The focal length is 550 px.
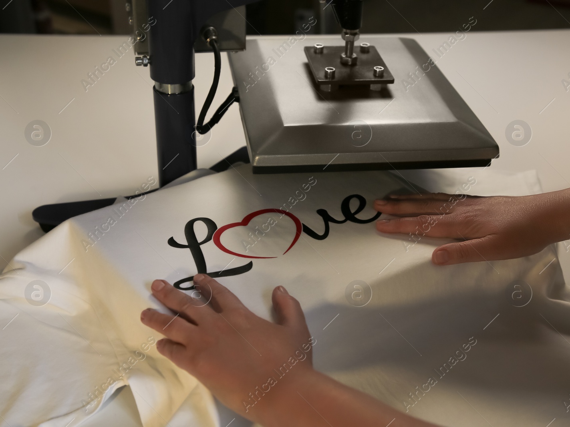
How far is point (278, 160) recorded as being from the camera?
738mm

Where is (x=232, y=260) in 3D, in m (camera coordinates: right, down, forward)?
(-0.07, 0.06, 0.71)

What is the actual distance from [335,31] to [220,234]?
62.2 inches

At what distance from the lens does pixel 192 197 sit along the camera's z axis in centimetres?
80

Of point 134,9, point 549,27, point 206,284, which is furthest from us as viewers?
point 549,27

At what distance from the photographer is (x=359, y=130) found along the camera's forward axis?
0.77 m

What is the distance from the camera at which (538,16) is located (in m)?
2.74

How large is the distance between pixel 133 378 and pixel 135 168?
1.82 feet

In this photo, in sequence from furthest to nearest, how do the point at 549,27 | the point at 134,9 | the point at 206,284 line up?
the point at 549,27 > the point at 134,9 > the point at 206,284

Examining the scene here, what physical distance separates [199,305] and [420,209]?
1.15 feet

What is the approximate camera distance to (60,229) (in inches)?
28.9

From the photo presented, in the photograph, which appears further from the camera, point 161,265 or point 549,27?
point 549,27

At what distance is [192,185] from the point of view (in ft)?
2.71

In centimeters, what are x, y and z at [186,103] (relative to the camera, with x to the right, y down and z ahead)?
(-15, -17, 85)

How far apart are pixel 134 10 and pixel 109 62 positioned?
2.09 feet

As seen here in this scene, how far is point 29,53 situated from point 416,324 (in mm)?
1190

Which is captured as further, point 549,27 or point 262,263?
point 549,27

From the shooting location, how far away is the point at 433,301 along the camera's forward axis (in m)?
0.73

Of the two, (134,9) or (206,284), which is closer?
(206,284)

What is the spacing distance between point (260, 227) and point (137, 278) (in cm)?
19

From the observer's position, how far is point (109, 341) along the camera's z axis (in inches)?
27.3

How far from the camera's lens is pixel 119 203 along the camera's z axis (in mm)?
777

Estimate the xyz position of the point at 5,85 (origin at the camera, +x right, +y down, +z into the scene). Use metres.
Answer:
(-0.65, -0.30, 1.27)
